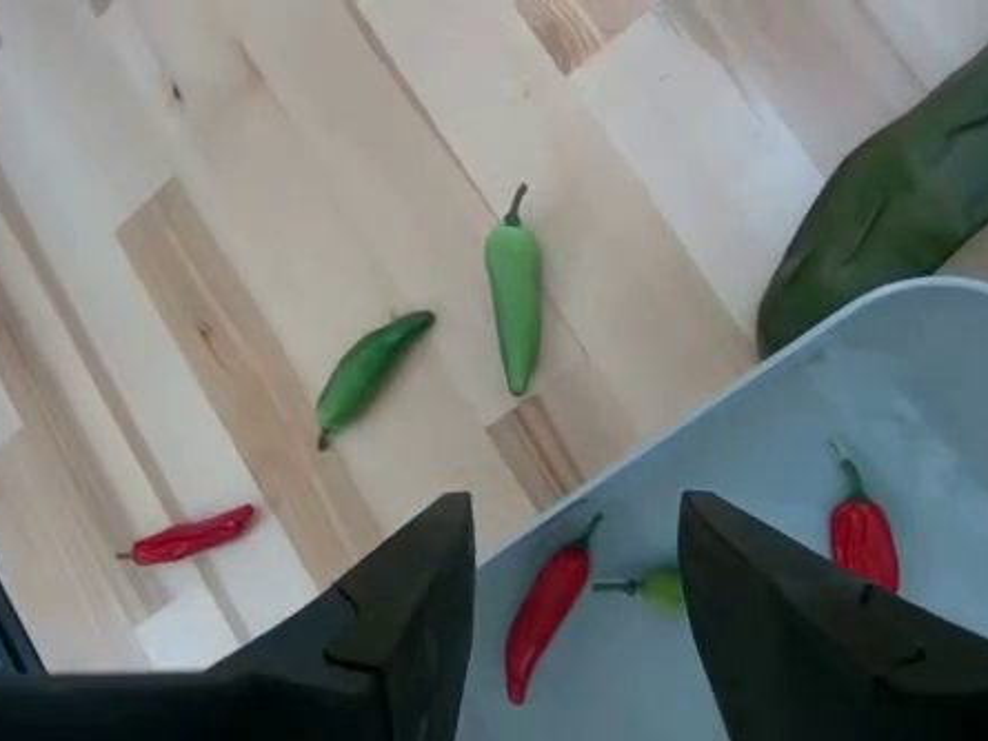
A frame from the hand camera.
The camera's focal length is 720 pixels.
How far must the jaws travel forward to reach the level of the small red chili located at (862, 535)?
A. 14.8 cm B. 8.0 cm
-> B
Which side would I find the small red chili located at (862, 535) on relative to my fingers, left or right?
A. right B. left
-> A
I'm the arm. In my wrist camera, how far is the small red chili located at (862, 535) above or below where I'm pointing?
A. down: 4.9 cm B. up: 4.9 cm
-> A
